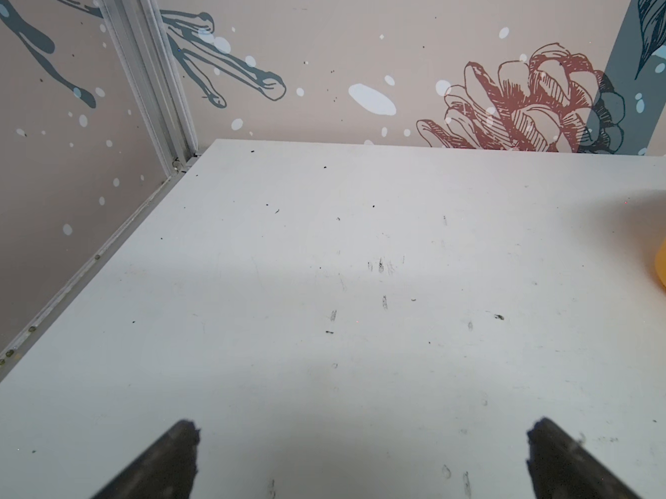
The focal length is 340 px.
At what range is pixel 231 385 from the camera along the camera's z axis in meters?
0.217

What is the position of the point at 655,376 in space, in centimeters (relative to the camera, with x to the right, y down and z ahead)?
(20.4, 7.5, 19.8)

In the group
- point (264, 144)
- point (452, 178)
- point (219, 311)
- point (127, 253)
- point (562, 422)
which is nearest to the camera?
point (562, 422)

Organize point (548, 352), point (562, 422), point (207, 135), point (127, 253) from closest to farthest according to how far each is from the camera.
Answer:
point (562, 422)
point (548, 352)
point (127, 253)
point (207, 135)

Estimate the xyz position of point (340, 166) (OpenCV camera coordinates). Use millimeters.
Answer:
(11, -95, 407)

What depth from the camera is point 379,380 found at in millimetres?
212

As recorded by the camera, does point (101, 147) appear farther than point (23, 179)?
Yes

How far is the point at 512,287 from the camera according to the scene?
25.7cm

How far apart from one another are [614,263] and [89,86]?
528mm

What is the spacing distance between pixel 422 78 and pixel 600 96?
22.2 cm

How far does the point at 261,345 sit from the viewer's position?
236 mm

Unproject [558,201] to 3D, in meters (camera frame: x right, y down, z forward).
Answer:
(0.237, -0.047, 0.334)

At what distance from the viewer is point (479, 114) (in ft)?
1.388

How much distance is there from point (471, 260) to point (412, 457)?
0.159m

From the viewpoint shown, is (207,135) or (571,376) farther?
(207,135)

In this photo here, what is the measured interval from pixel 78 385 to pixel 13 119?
224 millimetres

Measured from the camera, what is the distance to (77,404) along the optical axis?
217 millimetres

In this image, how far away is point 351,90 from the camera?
42.9 centimetres

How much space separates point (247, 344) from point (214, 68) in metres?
0.350

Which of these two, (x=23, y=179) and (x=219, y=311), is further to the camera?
(x=23, y=179)

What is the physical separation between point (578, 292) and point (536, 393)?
0.324ft

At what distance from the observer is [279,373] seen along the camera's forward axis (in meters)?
0.221

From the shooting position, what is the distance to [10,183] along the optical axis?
0.995ft
